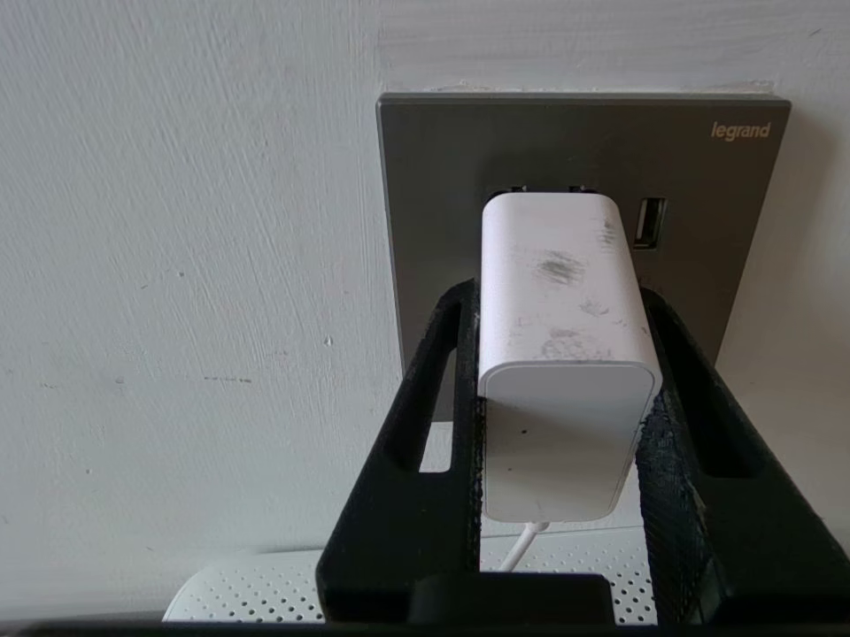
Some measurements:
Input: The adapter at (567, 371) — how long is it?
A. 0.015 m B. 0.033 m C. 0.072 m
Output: C
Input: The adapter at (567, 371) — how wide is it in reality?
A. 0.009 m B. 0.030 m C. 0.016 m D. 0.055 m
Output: B
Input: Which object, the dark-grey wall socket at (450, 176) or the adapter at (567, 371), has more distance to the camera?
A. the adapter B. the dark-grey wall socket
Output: B
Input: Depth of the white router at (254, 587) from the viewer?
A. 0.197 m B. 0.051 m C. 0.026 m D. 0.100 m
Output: A
